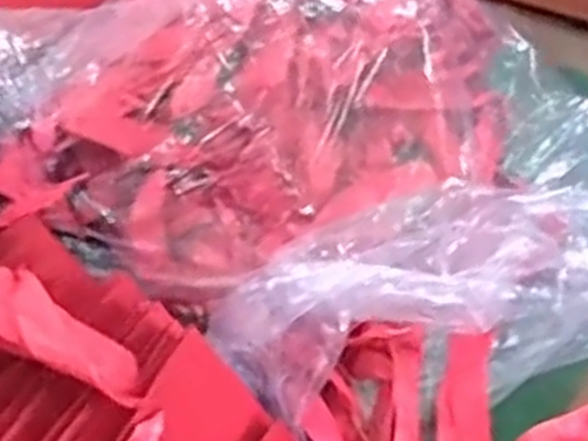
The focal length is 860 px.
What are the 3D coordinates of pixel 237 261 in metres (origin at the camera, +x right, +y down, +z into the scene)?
(-0.032, 0.024, 0.507)

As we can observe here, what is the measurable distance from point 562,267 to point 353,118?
21.3cm

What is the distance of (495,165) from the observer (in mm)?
543

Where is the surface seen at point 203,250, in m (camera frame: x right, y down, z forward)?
(-0.052, 0.018, 0.516)

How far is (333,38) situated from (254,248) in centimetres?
14.0

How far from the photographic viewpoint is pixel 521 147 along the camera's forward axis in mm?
545

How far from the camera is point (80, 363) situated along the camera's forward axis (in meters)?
0.359

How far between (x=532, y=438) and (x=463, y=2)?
290 millimetres

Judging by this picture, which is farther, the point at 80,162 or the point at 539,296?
the point at 80,162

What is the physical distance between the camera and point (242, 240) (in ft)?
1.686

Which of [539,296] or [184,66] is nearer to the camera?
[539,296]

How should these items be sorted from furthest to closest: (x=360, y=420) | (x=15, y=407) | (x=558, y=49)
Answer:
1. (x=558, y=49)
2. (x=360, y=420)
3. (x=15, y=407)

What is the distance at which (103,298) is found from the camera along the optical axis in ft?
1.372

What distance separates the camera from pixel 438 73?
0.525 m

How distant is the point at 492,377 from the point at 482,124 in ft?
0.558

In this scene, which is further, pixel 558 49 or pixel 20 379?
pixel 558 49

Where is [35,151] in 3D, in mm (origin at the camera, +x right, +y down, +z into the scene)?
(-160, -43, 555)

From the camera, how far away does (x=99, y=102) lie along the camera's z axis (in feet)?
1.729

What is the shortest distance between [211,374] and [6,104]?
0.216 metres

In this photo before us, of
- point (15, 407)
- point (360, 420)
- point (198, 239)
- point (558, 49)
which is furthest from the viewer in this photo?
point (558, 49)

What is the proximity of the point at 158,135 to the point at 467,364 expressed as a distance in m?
0.229

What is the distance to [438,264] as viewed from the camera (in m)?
0.429

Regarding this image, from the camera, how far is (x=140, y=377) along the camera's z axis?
37.5 cm
